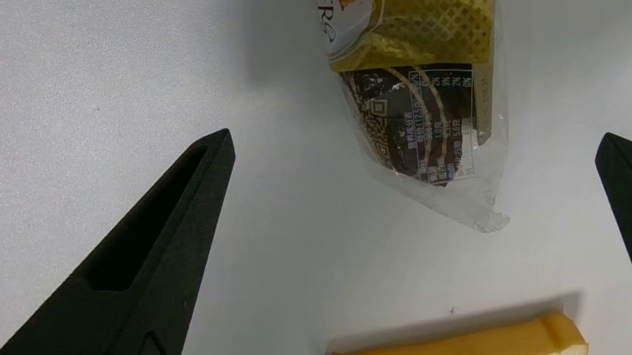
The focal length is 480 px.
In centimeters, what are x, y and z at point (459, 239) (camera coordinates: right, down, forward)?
(5.6, 2.4, 18.1)

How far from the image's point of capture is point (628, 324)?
214 mm

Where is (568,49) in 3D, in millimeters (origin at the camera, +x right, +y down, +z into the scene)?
(82, -42, 145)

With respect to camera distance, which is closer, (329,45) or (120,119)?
(329,45)

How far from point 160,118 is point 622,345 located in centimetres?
23.5

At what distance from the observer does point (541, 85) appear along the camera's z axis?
151mm

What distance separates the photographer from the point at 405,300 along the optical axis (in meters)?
0.195

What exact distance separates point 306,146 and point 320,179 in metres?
0.013

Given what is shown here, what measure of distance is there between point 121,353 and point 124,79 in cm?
9.8

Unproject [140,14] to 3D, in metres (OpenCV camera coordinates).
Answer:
(-0.048, -0.045, 0.137)

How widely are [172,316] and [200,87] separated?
8.0 centimetres

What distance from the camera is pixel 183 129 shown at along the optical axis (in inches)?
6.07

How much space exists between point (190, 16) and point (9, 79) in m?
0.056

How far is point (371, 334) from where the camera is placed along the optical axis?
0.204m

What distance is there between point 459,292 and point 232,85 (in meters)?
0.124

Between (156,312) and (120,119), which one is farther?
(120,119)

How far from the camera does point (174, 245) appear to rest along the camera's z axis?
3.44 inches

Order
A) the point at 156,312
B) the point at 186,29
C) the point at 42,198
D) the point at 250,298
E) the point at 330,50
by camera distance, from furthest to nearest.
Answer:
1. the point at 250,298
2. the point at 42,198
3. the point at 186,29
4. the point at 330,50
5. the point at 156,312

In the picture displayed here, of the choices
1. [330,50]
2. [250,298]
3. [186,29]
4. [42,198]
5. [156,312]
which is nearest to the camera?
[156,312]

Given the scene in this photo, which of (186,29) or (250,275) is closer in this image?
(186,29)

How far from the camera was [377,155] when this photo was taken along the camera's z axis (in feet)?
0.416

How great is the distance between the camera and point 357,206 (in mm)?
171

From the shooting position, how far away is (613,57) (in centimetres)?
14.8
